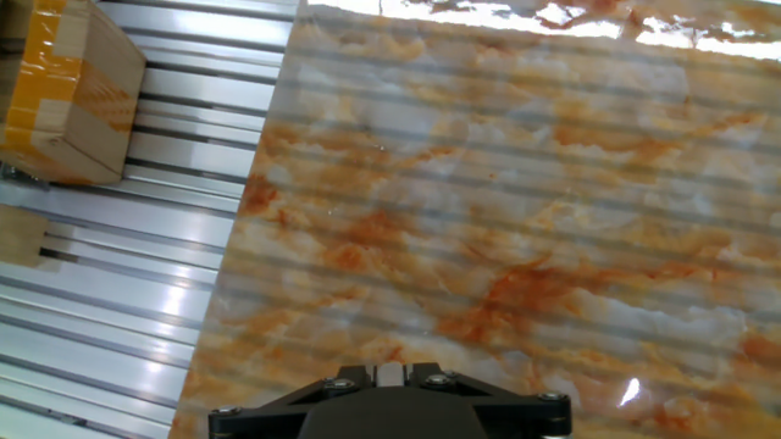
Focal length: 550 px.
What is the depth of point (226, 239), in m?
0.594
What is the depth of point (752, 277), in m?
0.510
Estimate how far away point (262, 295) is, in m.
0.573
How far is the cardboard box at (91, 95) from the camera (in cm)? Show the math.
Real span ≈ 12.5 cm
Edges: (16, 78), (136, 106)
Span in the image = √((136 - 16)² + (106 - 78)²) = 123 px
Depth = focal length × real span / span in the image = 550 × 12.5 / 123 = 55.9 cm
